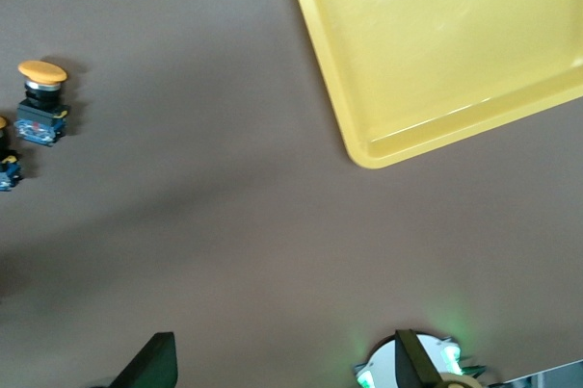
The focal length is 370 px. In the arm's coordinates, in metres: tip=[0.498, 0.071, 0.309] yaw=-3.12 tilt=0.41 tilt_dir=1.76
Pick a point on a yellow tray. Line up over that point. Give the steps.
Yellow tray: pixel (436, 57)
Spot straight below the gripper: (277, 121)
Gap right in the image ≈ 0.181 m
Gap up in the image ≈ 0.067 m
Image right, in the arm's axes = (cos(yaw), sin(yaw)) = (cos(-3.12), sin(-3.12)) = (-1.000, -0.022)
Image up, in the arm's axes = (-sin(yaw), cos(yaw)) = (0.022, -1.000)
Move = gap right * image right + gap up * image up = 0.181 * (-1.000, -0.022) + 0.067 * (0.022, -1.000) = (-0.180, -0.071) m
New position = tip + move = (0.498, 0.071) + (-0.180, -0.071) = (0.318, 0.000) m
Length of the move = sqrt((-0.180)^2 + (-0.071)^2) = 0.193 m
Lined up to begin with (within 0.02 m)? 0.193 >= 0.02, so no
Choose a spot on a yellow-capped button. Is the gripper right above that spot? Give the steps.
Yellow-capped button: pixel (39, 71)
Spot straight below the gripper: (277, 121)
Gap right in the image ≈ -0.228 m
Gap up in the image ≈ 0.068 m
Image right, in the arm's axes = (cos(yaw), sin(yaw)) = (cos(-3.12), sin(-3.12)) = (-1.000, -0.022)
Image up, in the arm's axes = (-sin(yaw), cos(yaw)) = (0.022, -1.000)
Move = gap right * image right + gap up * image up = -0.228 * (-1.000, -0.022) + 0.068 * (0.022, -1.000) = (0.229, -0.063) m
New position = tip + move = (0.498, 0.071) + (0.229, -0.063) = (0.727, 0.008) m
Length of the move = sqrt(0.229^2 + (-0.063)^2) = 0.238 m
Lined up (within 0.02 m)? 0.238 >= 0.02, so no
